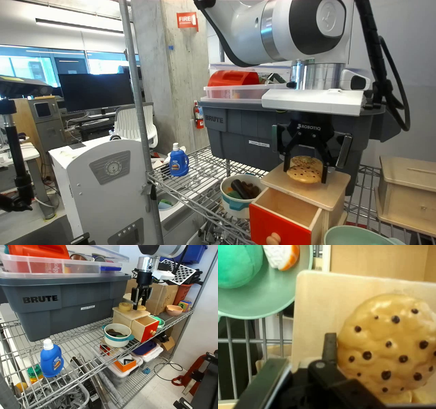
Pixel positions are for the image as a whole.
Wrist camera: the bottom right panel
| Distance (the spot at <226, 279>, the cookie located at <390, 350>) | 15 cm |
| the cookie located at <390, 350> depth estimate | 15 cm |
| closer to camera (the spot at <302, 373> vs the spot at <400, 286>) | the spot at <302, 373> |
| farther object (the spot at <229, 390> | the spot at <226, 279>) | the spot at <229, 390> |
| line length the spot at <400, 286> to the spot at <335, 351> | 7 cm |
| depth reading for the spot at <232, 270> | 22 cm |
